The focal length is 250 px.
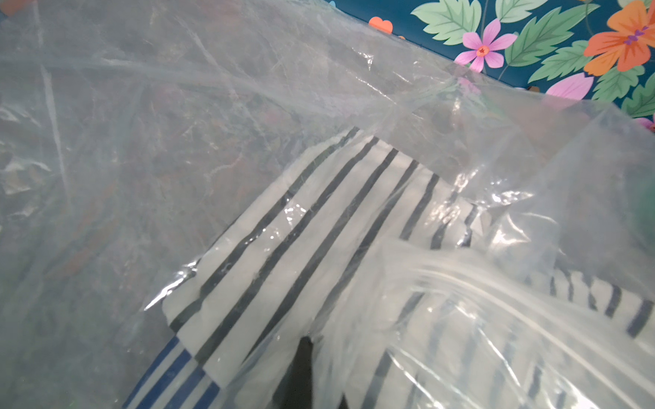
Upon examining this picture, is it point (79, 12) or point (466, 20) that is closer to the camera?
point (79, 12)

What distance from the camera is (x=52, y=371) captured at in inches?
4.99

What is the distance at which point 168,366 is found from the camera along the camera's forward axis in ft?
0.43

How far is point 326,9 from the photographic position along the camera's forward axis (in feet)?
1.02

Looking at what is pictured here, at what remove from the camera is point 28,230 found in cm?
14.8

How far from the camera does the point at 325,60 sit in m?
0.27

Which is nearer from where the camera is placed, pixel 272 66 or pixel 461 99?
pixel 272 66

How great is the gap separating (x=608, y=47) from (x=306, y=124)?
0.34 metres

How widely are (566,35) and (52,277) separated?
0.50m

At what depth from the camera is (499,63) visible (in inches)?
12.58

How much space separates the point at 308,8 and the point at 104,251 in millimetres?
314

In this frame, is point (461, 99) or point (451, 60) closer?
point (461, 99)

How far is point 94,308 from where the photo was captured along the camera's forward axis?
0.462 feet

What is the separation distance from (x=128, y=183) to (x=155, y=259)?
57mm

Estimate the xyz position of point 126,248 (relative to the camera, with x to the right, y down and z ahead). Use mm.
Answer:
(-127, 26, 156)

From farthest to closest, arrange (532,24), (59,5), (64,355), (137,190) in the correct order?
(532,24)
(59,5)
(137,190)
(64,355)

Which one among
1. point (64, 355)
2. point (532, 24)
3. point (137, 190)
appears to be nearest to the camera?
point (64, 355)

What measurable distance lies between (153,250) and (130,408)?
78mm

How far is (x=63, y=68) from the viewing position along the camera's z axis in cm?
19.7

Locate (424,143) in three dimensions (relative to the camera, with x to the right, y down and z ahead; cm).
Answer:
(9.4, -5.5, 24.4)

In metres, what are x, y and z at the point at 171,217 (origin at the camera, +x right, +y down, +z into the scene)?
(-0.107, 0.008, 0.169)

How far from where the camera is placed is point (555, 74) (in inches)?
12.24

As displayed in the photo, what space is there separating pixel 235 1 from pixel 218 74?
11.4 cm
